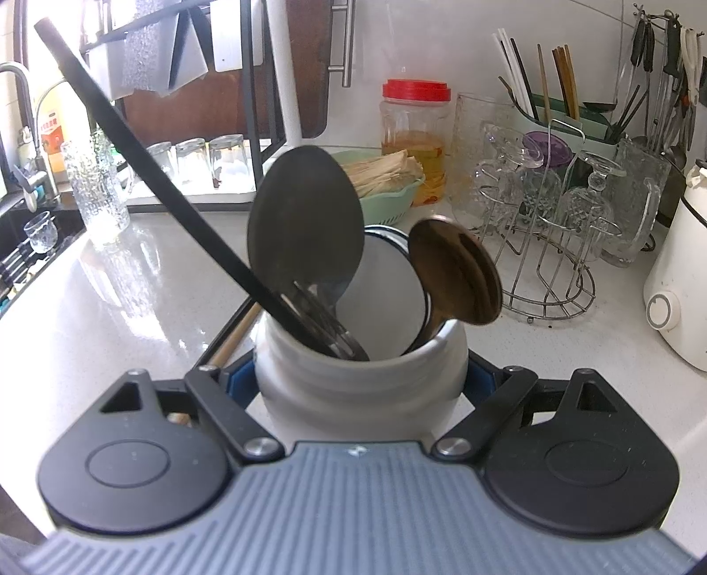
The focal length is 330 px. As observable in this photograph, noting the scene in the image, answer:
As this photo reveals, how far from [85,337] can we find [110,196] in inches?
9.21

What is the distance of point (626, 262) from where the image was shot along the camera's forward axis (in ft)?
1.051

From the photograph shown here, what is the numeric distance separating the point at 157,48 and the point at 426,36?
36.9 centimetres

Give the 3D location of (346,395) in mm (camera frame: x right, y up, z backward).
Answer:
(-3, -30, -76)

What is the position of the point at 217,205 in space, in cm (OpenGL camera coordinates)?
(-19.0, 9.1, -40.5)

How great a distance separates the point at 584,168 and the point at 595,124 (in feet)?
0.525

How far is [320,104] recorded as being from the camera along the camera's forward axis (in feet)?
1.297

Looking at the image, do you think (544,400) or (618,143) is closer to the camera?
(544,400)

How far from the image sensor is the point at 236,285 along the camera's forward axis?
11.71 inches

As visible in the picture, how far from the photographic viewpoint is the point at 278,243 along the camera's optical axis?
0.270 feet

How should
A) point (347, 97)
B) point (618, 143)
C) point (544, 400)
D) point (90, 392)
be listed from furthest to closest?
1. point (347, 97)
2. point (618, 143)
3. point (90, 392)
4. point (544, 400)

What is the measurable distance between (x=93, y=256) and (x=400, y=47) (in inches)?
20.56

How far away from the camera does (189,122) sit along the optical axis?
0.419 m

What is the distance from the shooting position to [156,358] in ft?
0.729

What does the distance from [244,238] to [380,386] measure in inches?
12.75

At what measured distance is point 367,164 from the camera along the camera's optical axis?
33.9cm

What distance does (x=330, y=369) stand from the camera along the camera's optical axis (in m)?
0.076

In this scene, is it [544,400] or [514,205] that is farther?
[514,205]

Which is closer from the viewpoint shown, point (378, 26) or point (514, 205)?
point (514, 205)

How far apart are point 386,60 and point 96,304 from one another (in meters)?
0.489

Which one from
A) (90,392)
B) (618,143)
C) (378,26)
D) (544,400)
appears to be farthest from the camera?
(378,26)

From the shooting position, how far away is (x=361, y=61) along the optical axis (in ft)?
1.336

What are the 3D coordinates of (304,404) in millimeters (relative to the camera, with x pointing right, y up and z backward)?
(-14, -35, -80)
